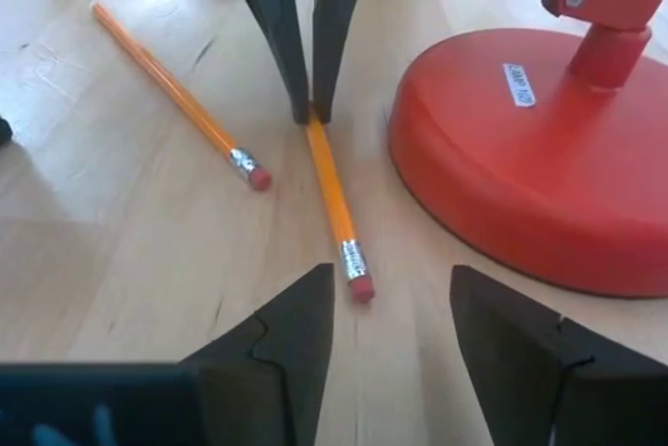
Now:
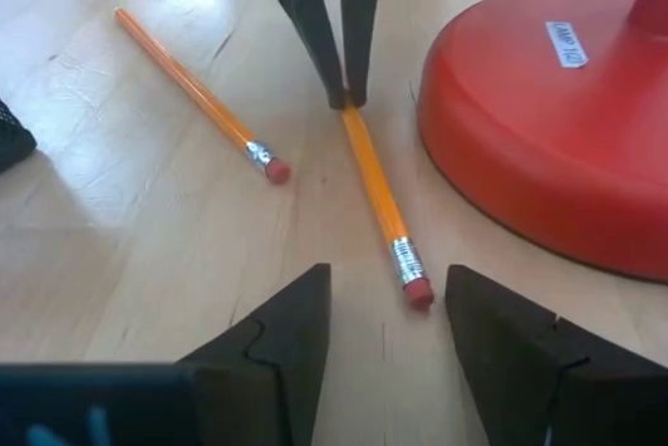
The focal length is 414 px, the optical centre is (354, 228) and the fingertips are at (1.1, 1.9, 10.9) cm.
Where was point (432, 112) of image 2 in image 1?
[403, 135]
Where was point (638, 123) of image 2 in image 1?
[575, 159]
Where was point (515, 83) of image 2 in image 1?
[476, 116]
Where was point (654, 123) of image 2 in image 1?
[588, 161]
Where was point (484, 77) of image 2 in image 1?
[449, 108]
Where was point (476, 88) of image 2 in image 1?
[442, 118]
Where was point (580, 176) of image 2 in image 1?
[528, 201]
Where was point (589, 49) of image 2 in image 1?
[537, 92]
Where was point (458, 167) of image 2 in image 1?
[424, 186]
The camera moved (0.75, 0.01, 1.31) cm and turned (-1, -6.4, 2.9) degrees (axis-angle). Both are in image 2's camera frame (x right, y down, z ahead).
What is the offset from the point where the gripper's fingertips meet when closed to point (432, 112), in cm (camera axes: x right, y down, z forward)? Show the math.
Same point in image 1: (403, 135)
Lens distortion: small
Corrected for the turn = (403, 135) rotated by (1, 6.4, -2.9) degrees = (446, 122)
Disparity in x = 446 - 432 = 14 px
Pixels from centre = 446 - 354 = 92 px
Depth = (focal length * move right - pixels from centre * move ahead) / disparity = (414 * 0.75 - 92 * 1.31) / 14 = (310.5 - 120.52) / 14 = 189.98 / 14 = 13.6 cm
Right of the camera = (x - centre x) * depth / focal length = (432 - 354) * 13.6 / 414 = 2.6 cm
Down from the camera = (y - centre y) * depth / focal length = (112 - 228) * 13.6 / 414 = -3.8 cm
From the fingertips = (right, down, depth) - fingertips = (2.6, -3.8, 13.6) - (1.1, 1.9, 10.9) = (1.5, -5.7, 2.7) cm
Between the fingers? no
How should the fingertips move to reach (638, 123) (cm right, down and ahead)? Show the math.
Same point in image 1: (575, 159)
Lens distortion: small, but the parallax is too slight for a reliable depth
Estimated depth ~ 11.5 cm
Right of the camera = (x - centre x) * depth / focal length = (638 - 354) * 11.5 / 414 = 7.9 cm
Down from the camera = (y - centre y) * depth / focal length = (123 - 228) * 11.5 / 414 = -2.9 cm
From the fingertips = (right, down, depth) - fingertips = (7.9, -2.9, 11.5) - (1.1, 1.9, 10.9) = (6.8, -4.8, 0.6) cm
Between the fingers? no
